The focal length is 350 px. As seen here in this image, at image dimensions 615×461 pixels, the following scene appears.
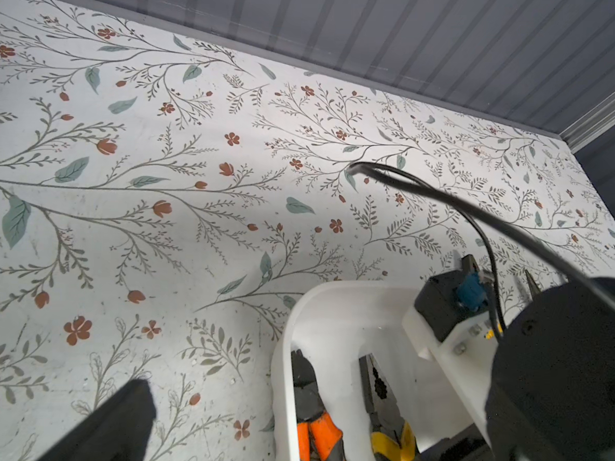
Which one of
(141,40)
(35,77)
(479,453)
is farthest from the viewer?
(141,40)

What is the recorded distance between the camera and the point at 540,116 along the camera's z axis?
709 millimetres

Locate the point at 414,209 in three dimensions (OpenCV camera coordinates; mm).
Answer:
(136, -26, 437)

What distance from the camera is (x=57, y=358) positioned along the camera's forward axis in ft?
0.781

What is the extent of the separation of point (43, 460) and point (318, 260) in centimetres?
28.3

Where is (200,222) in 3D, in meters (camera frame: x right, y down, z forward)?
(-0.096, -0.008, 0.317)

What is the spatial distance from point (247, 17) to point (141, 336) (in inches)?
15.60

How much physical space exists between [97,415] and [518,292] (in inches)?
18.76

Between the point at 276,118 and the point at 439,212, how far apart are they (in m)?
0.238

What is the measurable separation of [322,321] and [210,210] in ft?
0.452

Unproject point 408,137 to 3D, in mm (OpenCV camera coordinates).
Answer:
(151, -130, 503)

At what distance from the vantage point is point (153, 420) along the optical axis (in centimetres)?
10.4

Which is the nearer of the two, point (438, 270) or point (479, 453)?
point (479, 453)

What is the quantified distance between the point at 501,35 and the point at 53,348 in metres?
0.667

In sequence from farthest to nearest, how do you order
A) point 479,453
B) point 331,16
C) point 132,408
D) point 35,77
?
point 331,16, point 35,77, point 479,453, point 132,408

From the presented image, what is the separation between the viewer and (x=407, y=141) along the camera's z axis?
498mm

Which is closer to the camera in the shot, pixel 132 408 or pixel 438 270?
pixel 132 408

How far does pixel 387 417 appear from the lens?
11.14 inches

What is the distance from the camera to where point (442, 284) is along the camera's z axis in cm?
21.5

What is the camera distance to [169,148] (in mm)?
339

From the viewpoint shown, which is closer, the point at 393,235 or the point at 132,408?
the point at 132,408

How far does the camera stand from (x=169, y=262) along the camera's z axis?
0.291 meters

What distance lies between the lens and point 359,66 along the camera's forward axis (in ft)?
1.790
